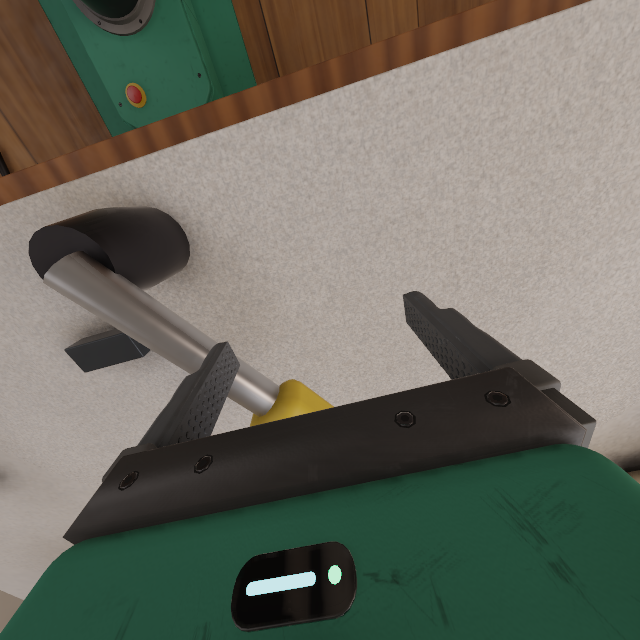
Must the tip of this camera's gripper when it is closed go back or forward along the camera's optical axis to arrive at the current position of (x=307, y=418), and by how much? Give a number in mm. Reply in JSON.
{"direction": "back", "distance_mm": 89}

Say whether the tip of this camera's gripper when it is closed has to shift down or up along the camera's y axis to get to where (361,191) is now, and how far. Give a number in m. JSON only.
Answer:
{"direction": "up", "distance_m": 0.151}

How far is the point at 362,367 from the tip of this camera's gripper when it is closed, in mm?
247

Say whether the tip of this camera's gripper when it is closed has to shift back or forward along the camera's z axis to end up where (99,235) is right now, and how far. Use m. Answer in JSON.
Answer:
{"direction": "forward", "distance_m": 0.032}

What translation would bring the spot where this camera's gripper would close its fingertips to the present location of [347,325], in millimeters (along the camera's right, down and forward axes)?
(41, 1, 192)

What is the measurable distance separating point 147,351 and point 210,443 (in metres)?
0.332

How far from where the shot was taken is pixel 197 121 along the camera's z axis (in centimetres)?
33.4

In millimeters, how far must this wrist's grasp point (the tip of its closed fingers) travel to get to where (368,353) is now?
233

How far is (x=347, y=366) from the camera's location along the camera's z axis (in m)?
0.377

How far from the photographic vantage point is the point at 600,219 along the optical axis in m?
0.294

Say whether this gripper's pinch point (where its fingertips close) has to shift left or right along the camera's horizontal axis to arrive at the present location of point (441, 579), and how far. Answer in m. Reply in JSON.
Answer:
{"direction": "right", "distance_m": 0.018}

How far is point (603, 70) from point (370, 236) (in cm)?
26.1

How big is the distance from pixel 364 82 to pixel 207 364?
0.942 ft

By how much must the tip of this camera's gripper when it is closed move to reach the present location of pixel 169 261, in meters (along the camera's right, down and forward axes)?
(-0.153, -0.068, 0.096)

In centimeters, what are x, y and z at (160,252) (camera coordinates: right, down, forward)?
(-15.4, -6.5, 23.3)

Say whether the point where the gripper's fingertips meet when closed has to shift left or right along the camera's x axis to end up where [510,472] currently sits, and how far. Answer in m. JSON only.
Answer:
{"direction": "right", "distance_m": 0.034}

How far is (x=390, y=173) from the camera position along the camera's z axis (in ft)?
0.863

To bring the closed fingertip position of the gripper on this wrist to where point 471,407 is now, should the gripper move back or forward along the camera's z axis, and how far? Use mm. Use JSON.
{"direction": "back", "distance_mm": 99}

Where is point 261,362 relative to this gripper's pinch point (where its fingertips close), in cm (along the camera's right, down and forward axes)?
(-8.7, 5.7, 21.5)

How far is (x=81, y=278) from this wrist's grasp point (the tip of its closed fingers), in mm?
173
